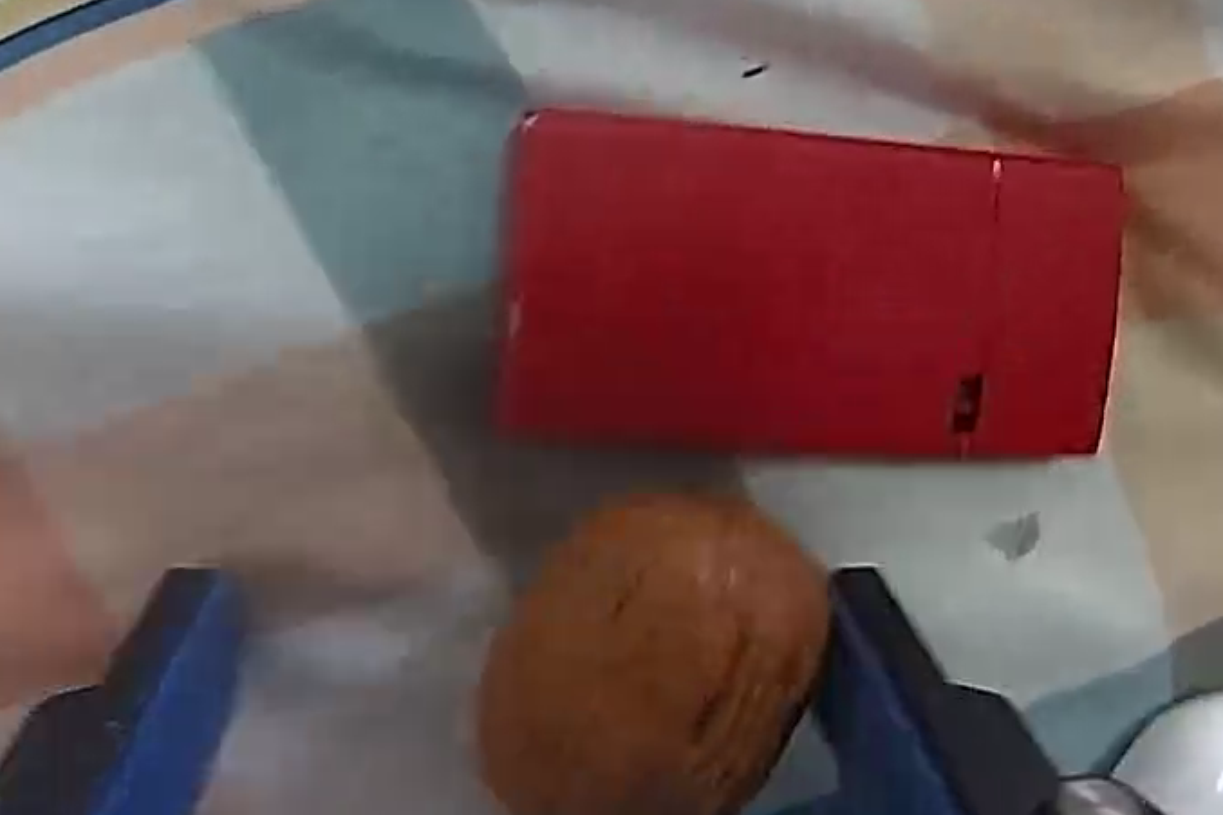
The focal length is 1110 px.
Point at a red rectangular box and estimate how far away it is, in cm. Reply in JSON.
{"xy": [694, 284], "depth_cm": 10.9}
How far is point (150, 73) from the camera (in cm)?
11.1
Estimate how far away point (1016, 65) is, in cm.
10.6
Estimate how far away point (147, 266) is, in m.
0.113
